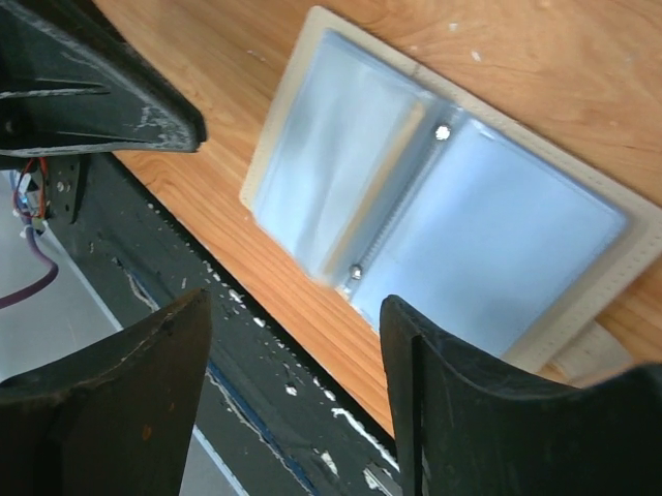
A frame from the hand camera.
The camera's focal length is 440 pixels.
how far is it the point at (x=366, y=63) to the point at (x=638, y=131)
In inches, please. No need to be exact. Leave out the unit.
4

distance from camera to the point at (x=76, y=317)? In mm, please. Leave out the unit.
410

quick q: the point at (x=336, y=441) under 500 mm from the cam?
yes

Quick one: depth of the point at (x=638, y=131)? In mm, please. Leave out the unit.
136

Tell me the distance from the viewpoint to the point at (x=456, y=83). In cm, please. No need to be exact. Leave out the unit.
16

